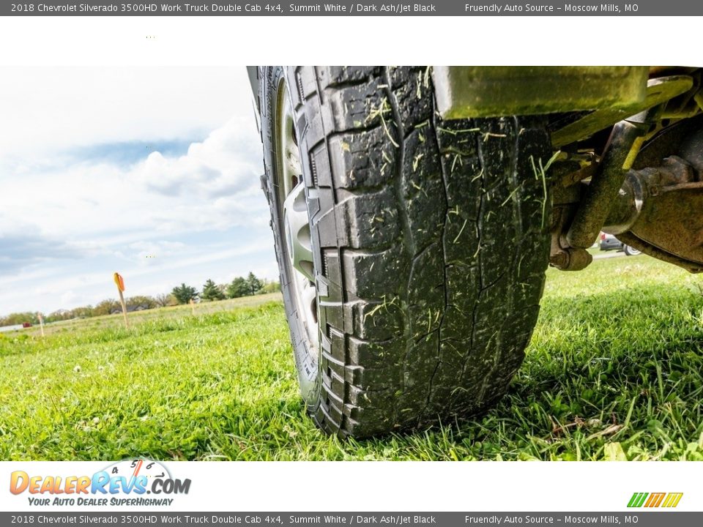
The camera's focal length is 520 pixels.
(1) What distance is the black tire from the camera at in meters?
Solution: 0.812 m
